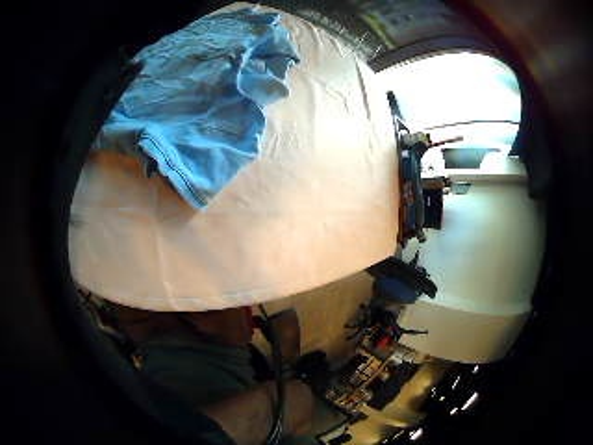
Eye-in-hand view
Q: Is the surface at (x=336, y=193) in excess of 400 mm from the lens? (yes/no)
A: no
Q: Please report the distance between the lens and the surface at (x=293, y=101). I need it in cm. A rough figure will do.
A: 21 cm
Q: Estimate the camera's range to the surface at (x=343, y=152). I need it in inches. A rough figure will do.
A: 10 in
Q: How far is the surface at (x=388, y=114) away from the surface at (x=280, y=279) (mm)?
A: 593 mm
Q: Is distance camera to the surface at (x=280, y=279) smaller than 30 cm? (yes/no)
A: yes
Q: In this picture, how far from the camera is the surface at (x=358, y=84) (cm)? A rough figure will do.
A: 32 cm
